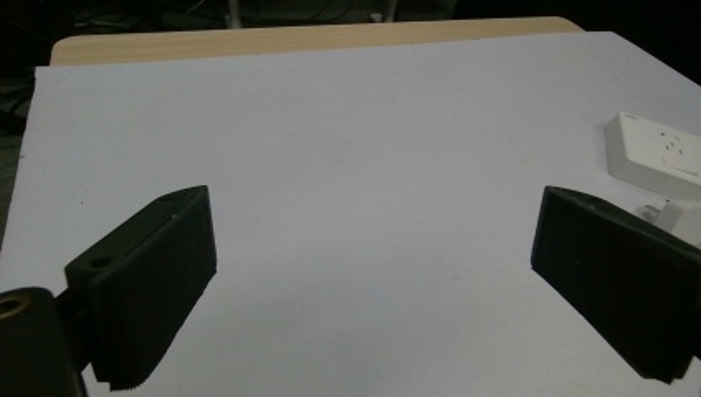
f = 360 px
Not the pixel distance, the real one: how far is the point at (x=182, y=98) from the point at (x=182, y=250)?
about 30.9 centimeters
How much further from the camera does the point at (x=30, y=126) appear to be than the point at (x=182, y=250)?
about 21.7 centimeters
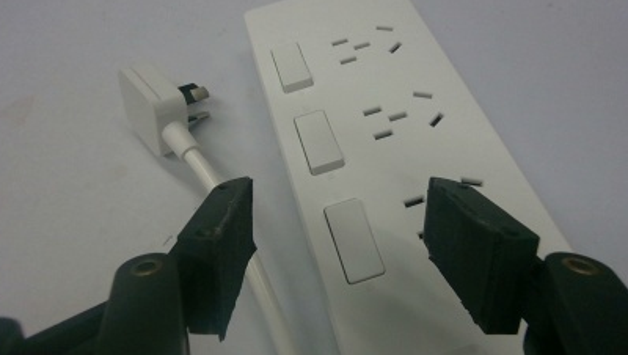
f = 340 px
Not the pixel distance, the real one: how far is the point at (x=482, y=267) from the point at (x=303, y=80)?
about 11.2 centimeters
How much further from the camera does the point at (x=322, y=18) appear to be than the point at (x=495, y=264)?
about 10.8 centimeters
